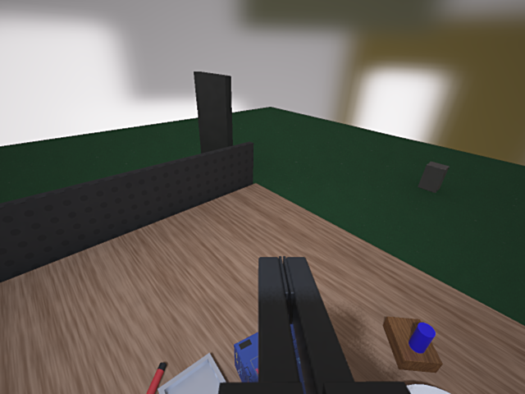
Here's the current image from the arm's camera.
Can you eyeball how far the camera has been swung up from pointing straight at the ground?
approximately 60 deg
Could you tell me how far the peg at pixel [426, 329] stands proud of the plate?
approximately 3.9 cm
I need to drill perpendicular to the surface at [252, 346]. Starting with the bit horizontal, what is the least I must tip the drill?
approximately 90 deg
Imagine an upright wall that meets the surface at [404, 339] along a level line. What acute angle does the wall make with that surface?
approximately 89 deg
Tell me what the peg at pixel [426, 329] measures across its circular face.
approximately 2.1 cm
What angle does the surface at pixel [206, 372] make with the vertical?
approximately 89 deg
